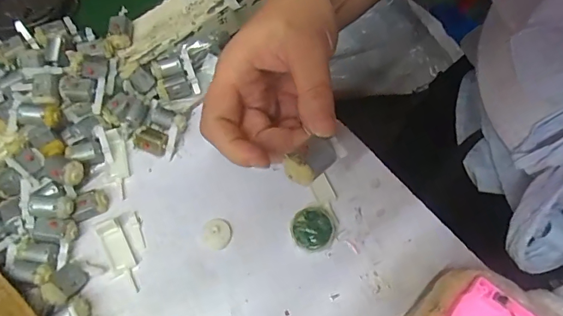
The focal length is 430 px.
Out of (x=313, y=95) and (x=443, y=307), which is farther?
(x=443, y=307)

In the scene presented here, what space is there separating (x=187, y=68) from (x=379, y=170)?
7.54 inches

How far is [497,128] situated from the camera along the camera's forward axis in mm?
311

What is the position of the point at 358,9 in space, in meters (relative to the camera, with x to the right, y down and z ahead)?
(0.061, -0.117, 0.334)

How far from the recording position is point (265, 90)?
267mm

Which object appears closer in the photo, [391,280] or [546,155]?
[546,155]

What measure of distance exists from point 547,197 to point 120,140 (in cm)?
32.5

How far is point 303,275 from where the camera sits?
32.7 cm

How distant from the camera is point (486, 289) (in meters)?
0.281

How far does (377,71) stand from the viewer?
92.7 cm

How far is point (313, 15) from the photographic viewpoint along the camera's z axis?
9.96 inches

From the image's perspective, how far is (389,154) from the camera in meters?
0.569

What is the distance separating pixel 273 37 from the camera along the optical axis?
0.823ft

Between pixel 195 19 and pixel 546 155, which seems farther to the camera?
pixel 195 19

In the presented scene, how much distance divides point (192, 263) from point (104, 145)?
12.3 centimetres

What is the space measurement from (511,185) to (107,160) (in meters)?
0.345

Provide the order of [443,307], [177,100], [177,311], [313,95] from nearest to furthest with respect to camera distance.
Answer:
[313,95] → [443,307] → [177,311] → [177,100]

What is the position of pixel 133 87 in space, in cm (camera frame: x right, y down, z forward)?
(-12.9, -6.2, 37.1)

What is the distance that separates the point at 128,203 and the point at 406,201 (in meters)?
0.226

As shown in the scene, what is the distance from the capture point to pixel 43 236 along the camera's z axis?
12.48 inches

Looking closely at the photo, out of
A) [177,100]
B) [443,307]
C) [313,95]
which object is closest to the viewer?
[313,95]

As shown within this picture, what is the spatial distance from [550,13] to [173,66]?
0.283 metres

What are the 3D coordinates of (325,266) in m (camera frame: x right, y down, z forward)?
(0.035, 0.084, 0.330)
